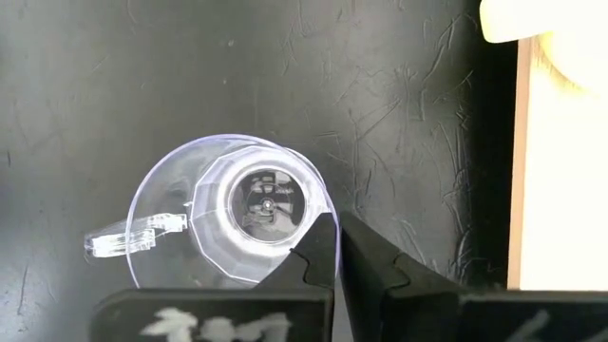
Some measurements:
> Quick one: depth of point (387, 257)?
It's roughly 2.8in from the lens.
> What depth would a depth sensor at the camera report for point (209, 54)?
Looks like 7.8in.
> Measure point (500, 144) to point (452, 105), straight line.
Somewhere around 1.5in.
